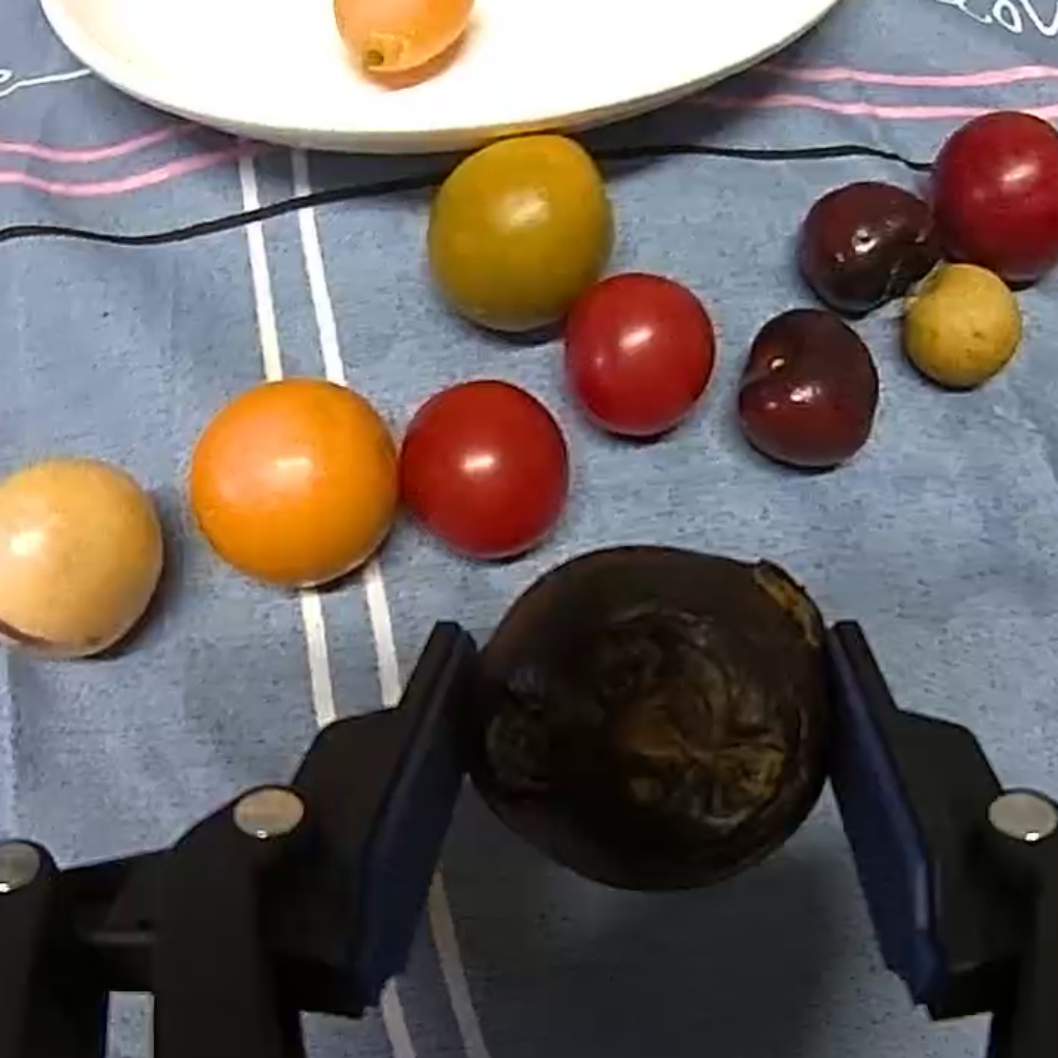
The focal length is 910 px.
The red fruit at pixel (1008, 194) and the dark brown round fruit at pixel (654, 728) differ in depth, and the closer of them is the dark brown round fruit.
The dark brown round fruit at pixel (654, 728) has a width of 1.6 inches.
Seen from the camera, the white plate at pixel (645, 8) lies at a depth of 9.4 inches.
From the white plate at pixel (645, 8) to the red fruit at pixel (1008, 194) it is 4.5 inches.
